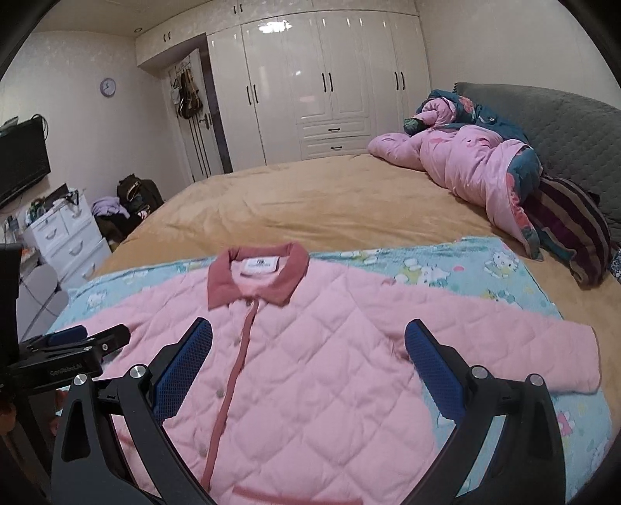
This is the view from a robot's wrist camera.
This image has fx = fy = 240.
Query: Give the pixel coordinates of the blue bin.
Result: not in the image
Query: How distant is the wardrobe at column 322, row 77 from the spot at pixel column 325, row 281 in centimetres?
Result: 238.0 centimeters
